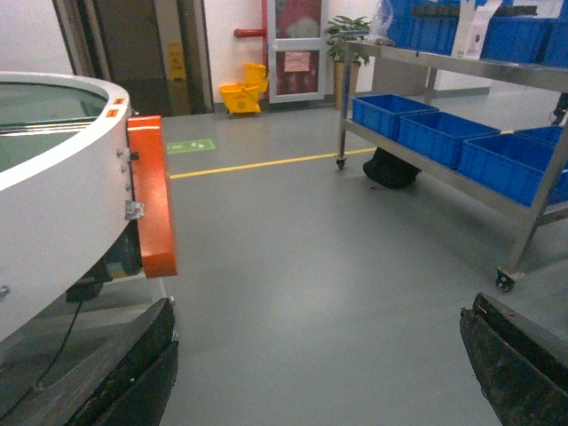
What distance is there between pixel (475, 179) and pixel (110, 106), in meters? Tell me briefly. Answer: Close to 1.53 m.
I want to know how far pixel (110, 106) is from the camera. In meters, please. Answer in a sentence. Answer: That's 1.01 m.
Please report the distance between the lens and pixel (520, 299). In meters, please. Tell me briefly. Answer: Roughly 1.56 m from the viewpoint.
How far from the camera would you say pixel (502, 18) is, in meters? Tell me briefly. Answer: About 1.58 m.
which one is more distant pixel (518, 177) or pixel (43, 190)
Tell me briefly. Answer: Pixel (518, 177), by depth.
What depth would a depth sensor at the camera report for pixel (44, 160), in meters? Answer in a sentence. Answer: It's about 0.67 m away.
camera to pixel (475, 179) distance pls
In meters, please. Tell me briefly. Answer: Close to 1.67 m.
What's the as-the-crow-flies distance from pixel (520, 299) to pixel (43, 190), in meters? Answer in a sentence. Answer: My estimate is 1.76 m.
